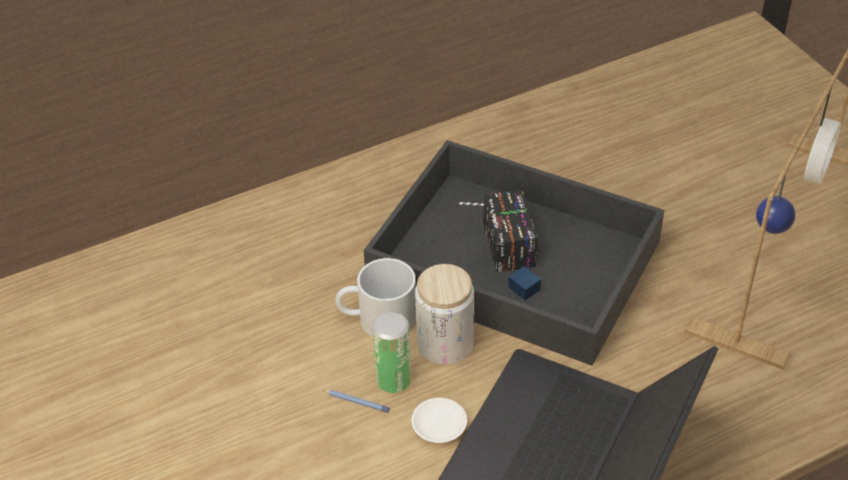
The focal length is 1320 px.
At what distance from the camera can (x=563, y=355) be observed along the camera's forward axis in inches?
80.73

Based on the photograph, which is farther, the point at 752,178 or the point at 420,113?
the point at 420,113

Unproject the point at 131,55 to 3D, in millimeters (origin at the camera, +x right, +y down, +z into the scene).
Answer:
(-889, -561, 4007)

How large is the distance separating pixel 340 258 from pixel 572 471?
0.564m

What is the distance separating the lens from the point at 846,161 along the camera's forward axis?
2.338 meters

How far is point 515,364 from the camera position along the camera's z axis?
6.641 ft

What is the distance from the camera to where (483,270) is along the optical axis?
2.177 meters

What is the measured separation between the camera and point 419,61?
396.0 cm

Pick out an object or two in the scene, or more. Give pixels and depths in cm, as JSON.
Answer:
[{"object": "can", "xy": [391, 352], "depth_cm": 193.1}, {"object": "jar", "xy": [444, 314], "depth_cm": 195.2}]

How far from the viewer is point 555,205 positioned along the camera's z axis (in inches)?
89.25

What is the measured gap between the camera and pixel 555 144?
2.400m

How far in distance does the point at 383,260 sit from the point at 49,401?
55.3 centimetres

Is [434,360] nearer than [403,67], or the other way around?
[434,360]

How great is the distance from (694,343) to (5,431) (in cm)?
105.9

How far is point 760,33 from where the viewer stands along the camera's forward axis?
8.605 ft

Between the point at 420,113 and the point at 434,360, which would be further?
the point at 420,113

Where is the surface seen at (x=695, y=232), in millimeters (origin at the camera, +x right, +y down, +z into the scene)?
(460, -13, 2235)

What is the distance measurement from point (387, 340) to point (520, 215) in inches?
14.98
